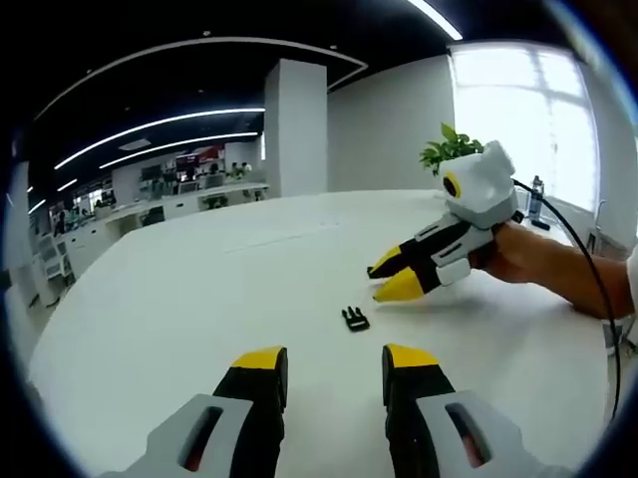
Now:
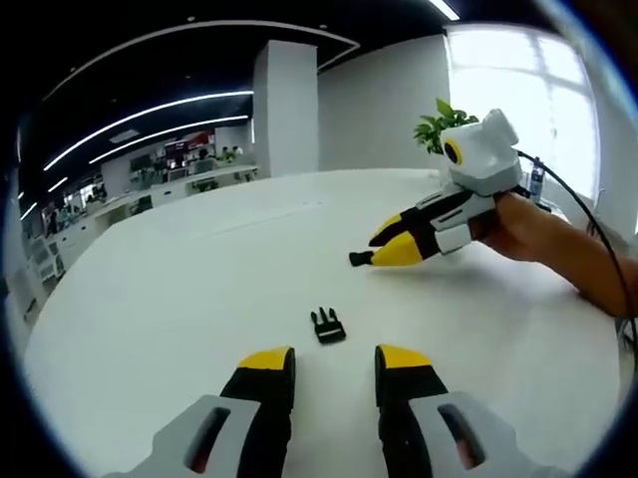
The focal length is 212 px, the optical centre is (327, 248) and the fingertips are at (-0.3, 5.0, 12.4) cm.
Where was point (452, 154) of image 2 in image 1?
[450, 188]
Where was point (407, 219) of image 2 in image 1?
[406, 252]
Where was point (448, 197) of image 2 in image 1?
[445, 229]
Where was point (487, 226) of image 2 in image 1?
[486, 257]
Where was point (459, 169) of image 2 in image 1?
[457, 202]
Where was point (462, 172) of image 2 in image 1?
[460, 205]
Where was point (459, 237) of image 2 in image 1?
[459, 271]
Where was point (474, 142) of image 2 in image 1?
[472, 175]
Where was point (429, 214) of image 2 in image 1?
[429, 248]
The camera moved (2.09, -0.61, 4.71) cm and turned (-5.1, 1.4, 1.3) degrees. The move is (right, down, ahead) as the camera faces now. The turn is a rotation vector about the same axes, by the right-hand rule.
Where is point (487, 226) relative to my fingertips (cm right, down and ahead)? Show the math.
Same point in image 1: (486, 257)
Lens distortion: too large to triangulate
Estimated depth ≈ 16.1 cm
Right of the camera ≈ 15.6 cm
Down from the camera ≈ -2.1 cm
From the fingertips = (right, down, depth) - fingertips = (15.6, -2.1, 16.1) - (-0.3, 5.0, 12.4) = (15.9, -7.1, 3.7) cm
If I closed now, would that point be between the fingertips? no
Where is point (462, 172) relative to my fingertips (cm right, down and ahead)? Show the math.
Same point in image 1: (460, 205)
Lens distortion: large, but it mostly cancels out here
With the camera's turn undone = (460, 205) rotated by (5.1, -1.4, -1.3) degrees = (455, 183)
Shift in y = 183 - 172 = 11 px
Pixels from centre = 183 - 248 = -65 px
Depth = (focal length · move down - pixels from centre · move ahead) / shift = (212 · (-0.61) - (-65) · 4.71) / 11 = (-129.32 - (-306.15)) / 11 = 176.83 / 11 = 16.1 cm
Right of the camera ≈ 12.8 cm
Down from the camera ≈ -7.2 cm
From the fingertips = (right, down, depth) - fingertips = (12.8, -7.2, 16.1) - (-0.3, 5.0, 12.4) = (13.1, -12.2, 3.7) cm
If I closed now, would that point be between the fingertips? no
